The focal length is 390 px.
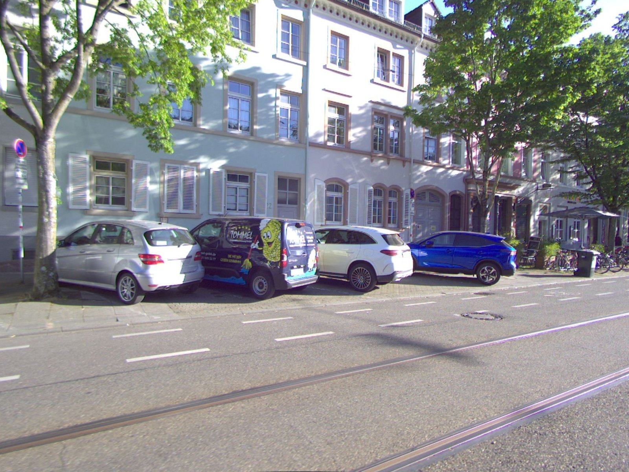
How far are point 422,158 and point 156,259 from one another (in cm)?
1577

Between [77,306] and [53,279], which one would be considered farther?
[53,279]

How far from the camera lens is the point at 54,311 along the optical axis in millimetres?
6656

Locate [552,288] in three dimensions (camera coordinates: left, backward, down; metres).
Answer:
(-6.87, -11.39, 1.47)

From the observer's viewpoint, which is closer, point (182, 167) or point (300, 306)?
point (300, 306)

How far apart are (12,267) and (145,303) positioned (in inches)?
239

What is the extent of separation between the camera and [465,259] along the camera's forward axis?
12.9 m

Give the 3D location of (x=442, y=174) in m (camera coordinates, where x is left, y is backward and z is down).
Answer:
(-6.80, -20.76, -3.15)

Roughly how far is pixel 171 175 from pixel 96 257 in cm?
570

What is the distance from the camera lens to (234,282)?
9.01m

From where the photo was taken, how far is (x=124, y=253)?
7.53 m

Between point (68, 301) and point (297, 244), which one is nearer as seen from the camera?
point (68, 301)

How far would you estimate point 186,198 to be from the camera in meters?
13.4

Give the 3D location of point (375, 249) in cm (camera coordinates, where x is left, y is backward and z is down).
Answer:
(-158, -1017, 34)

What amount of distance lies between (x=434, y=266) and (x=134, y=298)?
951cm

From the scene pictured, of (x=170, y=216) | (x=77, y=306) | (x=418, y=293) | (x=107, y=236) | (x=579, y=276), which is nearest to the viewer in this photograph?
(x=77, y=306)

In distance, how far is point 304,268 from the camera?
30.1ft

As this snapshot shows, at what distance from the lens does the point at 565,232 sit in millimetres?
28133

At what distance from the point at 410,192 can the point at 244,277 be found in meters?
9.97

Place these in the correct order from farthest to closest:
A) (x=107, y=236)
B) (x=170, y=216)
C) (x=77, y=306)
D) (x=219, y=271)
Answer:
(x=170, y=216), (x=219, y=271), (x=107, y=236), (x=77, y=306)

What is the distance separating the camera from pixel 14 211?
1074cm

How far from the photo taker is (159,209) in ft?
42.4

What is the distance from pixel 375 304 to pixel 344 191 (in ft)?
30.4
